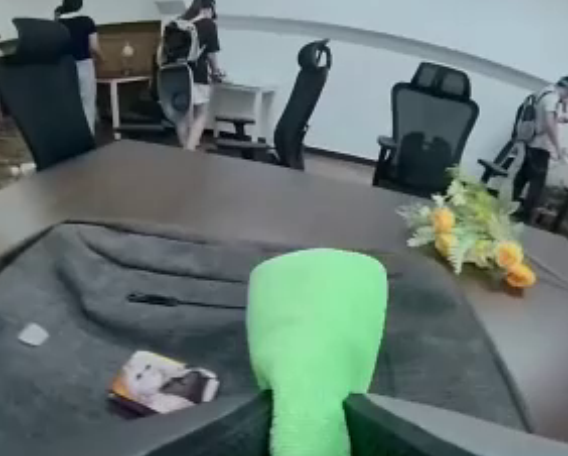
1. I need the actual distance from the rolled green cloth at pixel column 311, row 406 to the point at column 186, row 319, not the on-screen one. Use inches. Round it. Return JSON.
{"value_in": 6}
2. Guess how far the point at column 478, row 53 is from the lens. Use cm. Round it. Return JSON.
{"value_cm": 245}
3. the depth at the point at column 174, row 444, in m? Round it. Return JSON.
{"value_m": 0.06}
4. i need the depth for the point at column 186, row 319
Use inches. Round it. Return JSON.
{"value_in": 9}
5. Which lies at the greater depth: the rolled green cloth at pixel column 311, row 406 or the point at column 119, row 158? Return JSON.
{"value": "point at column 119, row 158"}
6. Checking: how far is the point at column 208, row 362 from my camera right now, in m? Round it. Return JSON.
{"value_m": 0.20}
